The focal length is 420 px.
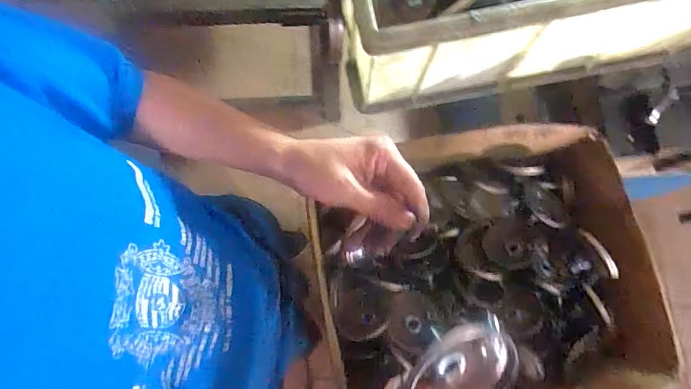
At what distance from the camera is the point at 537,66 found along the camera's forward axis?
49.1cm

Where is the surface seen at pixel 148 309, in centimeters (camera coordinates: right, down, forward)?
(-13.2, 7.7, 27.8)

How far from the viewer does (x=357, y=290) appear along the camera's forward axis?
1.876 ft

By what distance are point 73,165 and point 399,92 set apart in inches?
13.04

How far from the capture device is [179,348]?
0.980 ft

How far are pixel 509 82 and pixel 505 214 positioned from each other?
210 millimetres

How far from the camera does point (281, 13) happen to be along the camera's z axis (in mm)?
890

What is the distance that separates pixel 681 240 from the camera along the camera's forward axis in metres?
1.362

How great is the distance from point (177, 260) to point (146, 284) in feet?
0.123

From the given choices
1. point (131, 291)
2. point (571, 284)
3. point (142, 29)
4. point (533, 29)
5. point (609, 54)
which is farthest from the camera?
point (142, 29)

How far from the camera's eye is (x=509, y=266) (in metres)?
0.579

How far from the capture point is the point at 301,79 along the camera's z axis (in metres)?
1.572

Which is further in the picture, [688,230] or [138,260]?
[688,230]

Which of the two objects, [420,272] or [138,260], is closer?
[138,260]

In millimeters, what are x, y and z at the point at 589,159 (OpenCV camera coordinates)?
(367, -52, 626)

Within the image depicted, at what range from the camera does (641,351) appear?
1.968ft

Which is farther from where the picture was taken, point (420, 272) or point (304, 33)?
point (304, 33)

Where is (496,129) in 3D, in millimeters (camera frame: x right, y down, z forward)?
(222, -95, 611)

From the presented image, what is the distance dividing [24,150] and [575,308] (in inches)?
26.76

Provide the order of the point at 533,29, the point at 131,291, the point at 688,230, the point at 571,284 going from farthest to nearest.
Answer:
the point at 688,230 > the point at 571,284 > the point at 533,29 > the point at 131,291

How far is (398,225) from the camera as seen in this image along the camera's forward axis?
11.74 inches

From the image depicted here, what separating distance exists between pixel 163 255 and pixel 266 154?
10.7 cm
